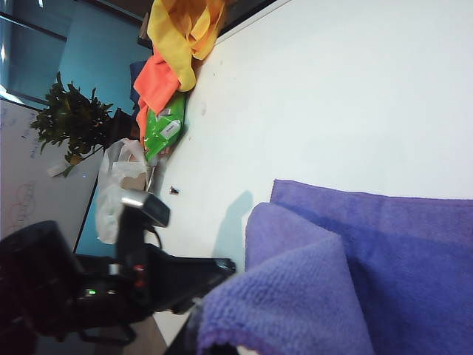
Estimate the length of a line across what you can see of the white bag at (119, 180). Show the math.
Physical span: about 25.2 cm
Endpoints: (101, 240), (132, 140)
Apparent span = sqrt((132 - 101)^2 + (240 - 140)^2) = 105 px
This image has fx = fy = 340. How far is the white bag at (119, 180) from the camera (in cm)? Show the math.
Depth = focal length * physical span / apparent span = 340 * 25.2 / 105 = 81.6 cm
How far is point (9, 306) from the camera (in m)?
0.302
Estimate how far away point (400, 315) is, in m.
0.221
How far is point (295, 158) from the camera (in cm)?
36.8
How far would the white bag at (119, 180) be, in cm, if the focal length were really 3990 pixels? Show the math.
Depth = focal length * physical span / apparent span = 3990 * 25.2 / 105 = 957.6 cm
